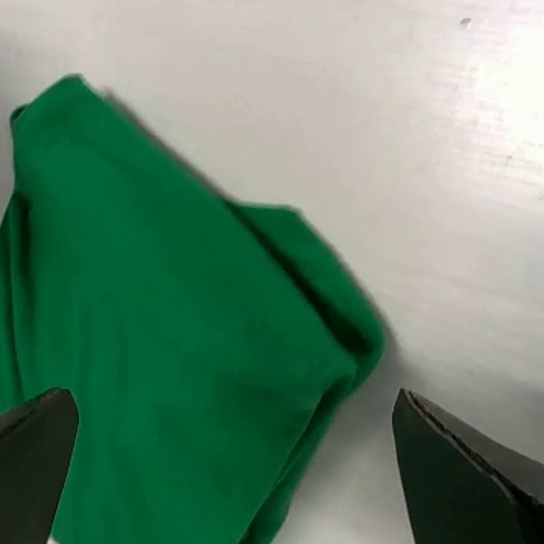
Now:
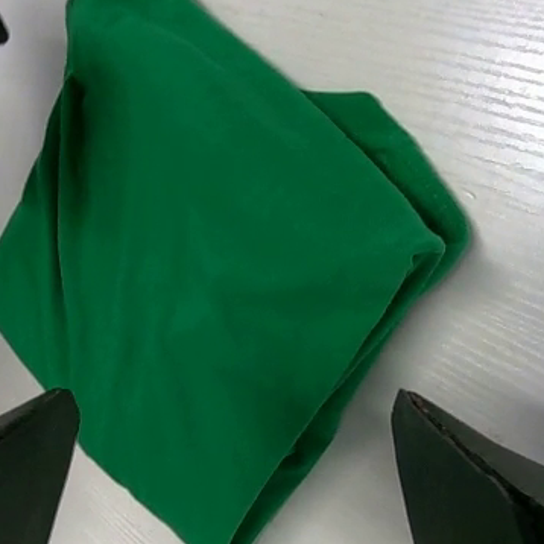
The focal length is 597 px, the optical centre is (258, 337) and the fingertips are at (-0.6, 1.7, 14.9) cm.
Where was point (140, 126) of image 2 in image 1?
[81, 246]
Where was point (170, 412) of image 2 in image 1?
[125, 512]
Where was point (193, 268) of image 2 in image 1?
[137, 380]
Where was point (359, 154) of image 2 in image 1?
[279, 275]
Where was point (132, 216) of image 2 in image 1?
[80, 327]
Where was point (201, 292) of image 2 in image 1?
[145, 403]
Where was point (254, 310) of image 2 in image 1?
[194, 421]
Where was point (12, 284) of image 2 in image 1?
out of view
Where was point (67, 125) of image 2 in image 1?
[16, 237]
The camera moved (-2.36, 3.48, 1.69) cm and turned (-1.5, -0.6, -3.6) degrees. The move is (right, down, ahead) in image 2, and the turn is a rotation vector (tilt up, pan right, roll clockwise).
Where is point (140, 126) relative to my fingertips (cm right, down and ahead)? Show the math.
Match in image 1: (81, 246)
Lens distortion: small
With the camera's turn undone = (81, 246) rotated by (1.5, 0.6, 3.6) degrees = (94, 219)
Disparity in y = 219 - 126 = 93 px
Pixels from centre = 219 - 337 = -118 px
Depth = (focal length × move down - pixels from centre × move ahead) / disparity = (597 × 3.48 - (-118) × 1.69) / 93 = (2077.56 - (-199.42)) / 93 = 2276.98 / 93 = 24.5 cm
Right of the camera = (x - centre x) × depth / focal length = (140 - 258) × 24.5 / 597 = -4.8 cm
Down from the camera = (y - centre y) × depth / focal length = (126 - 337) × 24.5 / 597 = -8.7 cm
Offset = (right, down, depth) - fingertips = (-4.8, -8.7, 24.5) - (-0.6, 1.7, 14.9) = (-4.2, -10.4, 9.6) cm
Between the fingers? no
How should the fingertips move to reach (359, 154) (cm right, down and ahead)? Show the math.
Match in image 1: (279, 275)
Lens distortion: small
With the camera's turn undone = (279, 275) rotated by (1.5, 0.6, 3.6) degrees = (290, 261)
Disparity in y = 261 - 154 = 107 px
Pixels from centre = 261 - 337 = -76 px
Depth = (focal length × move down - pixels from centre × move ahead) / disparity = (597 × 3.48 - (-76) × 1.69) / 107 = (2077.56 - (-128.44)) / 107 = 2206 / 107 = 20.6 cm
Right of the camera = (x - centre x) × depth / focal length = (359 - 258) × 20.6 / 597 = 3.5 cm
Down from the camera = (y - centre y) × depth / focal length = (154 - 337) × 20.6 / 597 = -6.3 cm
Offset = (right, down, depth) - fingertips = (3.5, -6.3, 20.6) - (-0.6, 1.7, 14.9) = (4.1, -8.0, 5.7) cm
Between the fingers? no
